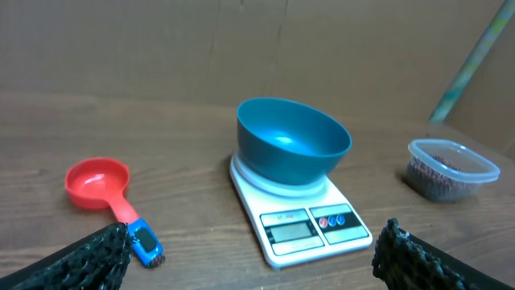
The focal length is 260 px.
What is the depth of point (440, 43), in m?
0.762
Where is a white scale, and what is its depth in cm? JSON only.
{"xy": [310, 228], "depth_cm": 32.3}
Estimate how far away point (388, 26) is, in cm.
67.2
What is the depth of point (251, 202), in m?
0.333
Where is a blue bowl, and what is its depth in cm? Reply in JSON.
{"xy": [294, 141], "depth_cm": 45.0}
